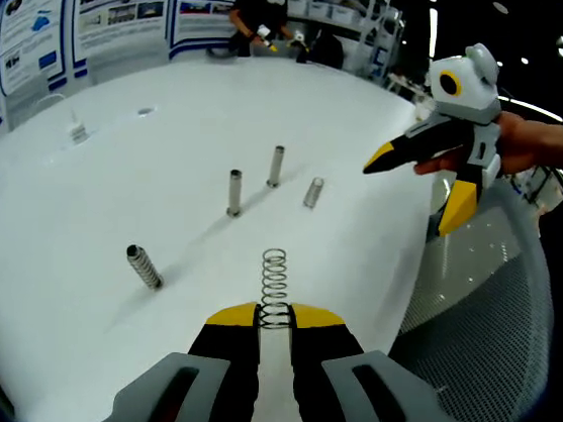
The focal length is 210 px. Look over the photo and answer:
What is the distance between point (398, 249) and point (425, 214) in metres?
0.127

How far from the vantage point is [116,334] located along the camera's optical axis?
0.121 meters

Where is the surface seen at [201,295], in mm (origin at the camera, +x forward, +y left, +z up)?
(171, 70, -76)

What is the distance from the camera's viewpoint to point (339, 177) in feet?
1.092

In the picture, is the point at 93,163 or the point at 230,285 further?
the point at 93,163

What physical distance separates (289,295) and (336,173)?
0.221m

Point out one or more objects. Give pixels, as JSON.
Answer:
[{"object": "spring", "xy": [272, 278]}]

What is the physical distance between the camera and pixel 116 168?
9.81 inches

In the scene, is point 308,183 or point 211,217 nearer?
point 211,217

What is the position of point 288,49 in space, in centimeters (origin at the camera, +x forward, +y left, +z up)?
(134.2, -7.5, 126.5)

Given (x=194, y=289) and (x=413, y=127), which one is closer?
(x=194, y=289)

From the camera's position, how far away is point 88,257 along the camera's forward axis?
6.13 inches

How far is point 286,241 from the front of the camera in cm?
23.0

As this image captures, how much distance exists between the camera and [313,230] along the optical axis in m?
0.249

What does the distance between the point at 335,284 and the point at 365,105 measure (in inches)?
30.19

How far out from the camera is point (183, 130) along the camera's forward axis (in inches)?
13.54

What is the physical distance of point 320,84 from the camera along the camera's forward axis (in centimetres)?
81.3

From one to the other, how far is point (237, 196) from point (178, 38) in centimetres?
234.3
